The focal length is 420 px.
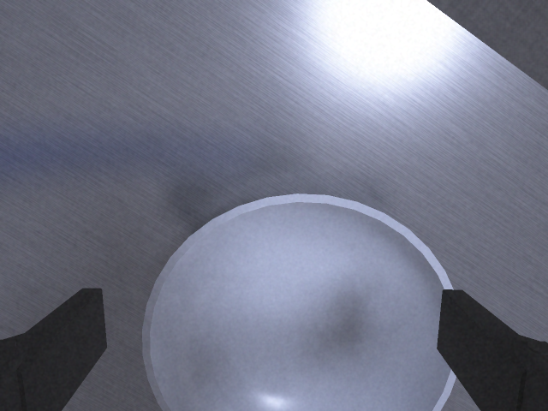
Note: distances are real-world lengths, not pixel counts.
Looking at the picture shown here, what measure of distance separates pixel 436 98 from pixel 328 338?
0.369 ft

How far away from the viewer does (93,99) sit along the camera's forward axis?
16.9 cm

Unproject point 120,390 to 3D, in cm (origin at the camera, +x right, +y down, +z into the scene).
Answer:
(-7.3, 8.8, 19.8)

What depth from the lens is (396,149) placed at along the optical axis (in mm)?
172

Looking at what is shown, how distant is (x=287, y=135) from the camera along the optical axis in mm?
172

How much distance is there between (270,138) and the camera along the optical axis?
0.172 metres

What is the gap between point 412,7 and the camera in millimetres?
161

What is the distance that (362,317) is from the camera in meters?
0.184

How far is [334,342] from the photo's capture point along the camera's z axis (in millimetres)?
187

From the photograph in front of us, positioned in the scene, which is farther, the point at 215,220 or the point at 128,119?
the point at 128,119

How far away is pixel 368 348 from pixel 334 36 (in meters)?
0.134

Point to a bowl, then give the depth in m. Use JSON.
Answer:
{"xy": [298, 313], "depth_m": 0.184}

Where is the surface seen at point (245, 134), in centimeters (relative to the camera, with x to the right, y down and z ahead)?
(-1.2, -2.9, 17.2)

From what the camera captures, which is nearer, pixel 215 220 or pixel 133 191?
pixel 215 220

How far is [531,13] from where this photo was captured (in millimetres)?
161

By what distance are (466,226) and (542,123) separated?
0.051 m

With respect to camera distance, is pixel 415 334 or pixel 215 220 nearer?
pixel 215 220

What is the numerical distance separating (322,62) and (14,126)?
12.8cm
